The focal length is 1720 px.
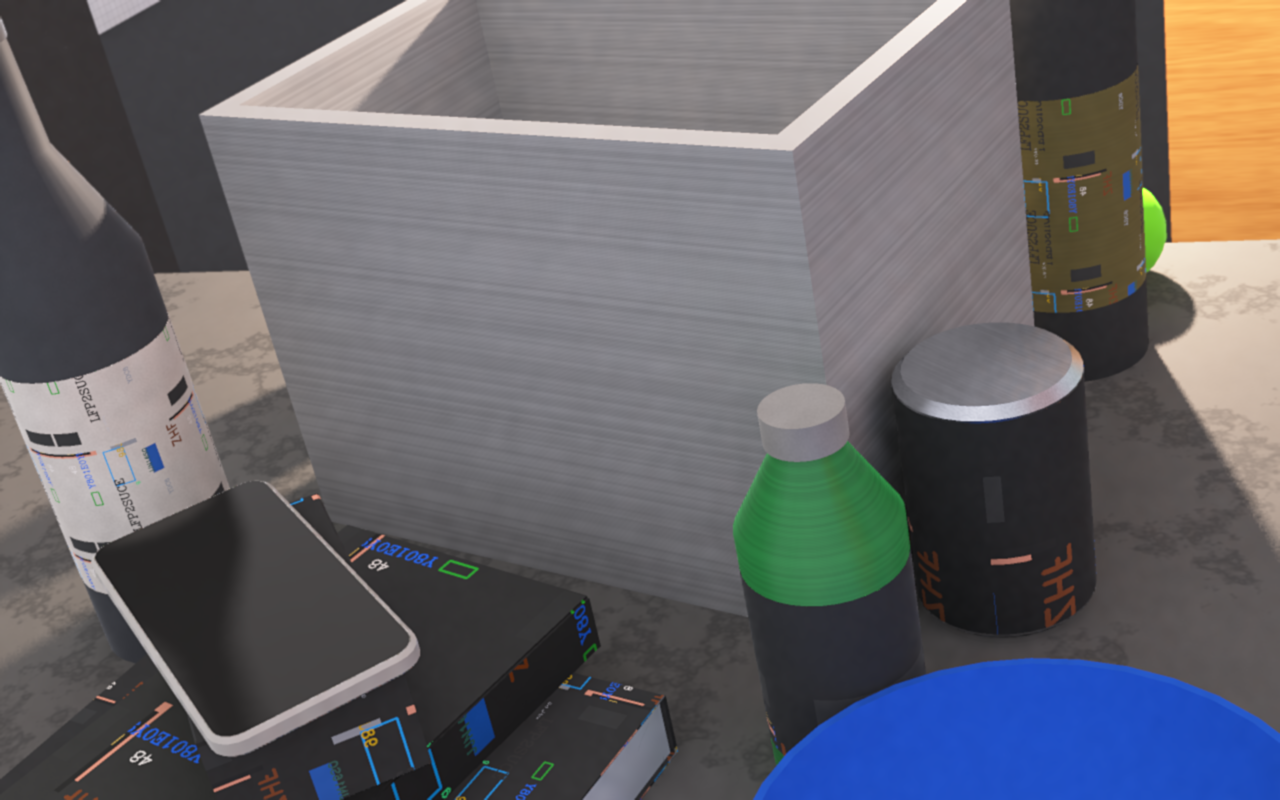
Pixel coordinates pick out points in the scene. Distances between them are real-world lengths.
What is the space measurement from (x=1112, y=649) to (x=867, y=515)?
0.157m

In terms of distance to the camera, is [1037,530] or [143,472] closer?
[1037,530]

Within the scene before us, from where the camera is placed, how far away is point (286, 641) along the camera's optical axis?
597mm

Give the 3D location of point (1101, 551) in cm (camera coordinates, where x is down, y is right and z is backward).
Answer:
(6.5, 19.8, -73.8)

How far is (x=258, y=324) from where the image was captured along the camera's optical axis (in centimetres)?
110.0

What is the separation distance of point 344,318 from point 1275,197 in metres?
1.356

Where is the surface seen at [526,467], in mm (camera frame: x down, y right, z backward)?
(30, -51, -770)

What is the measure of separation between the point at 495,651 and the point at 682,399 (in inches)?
4.96

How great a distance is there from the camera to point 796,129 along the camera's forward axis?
2.043ft

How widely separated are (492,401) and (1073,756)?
29.5 cm

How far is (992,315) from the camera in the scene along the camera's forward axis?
78.3 centimetres

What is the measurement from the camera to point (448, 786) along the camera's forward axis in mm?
632

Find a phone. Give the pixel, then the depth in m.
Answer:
(252, 616), 0.614 m

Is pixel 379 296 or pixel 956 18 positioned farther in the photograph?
pixel 379 296

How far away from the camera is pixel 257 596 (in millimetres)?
625

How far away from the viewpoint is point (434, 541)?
0.835 metres

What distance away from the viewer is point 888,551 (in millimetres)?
589

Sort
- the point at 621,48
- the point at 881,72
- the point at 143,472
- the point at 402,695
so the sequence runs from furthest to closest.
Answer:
the point at 621,48
the point at 143,472
the point at 881,72
the point at 402,695
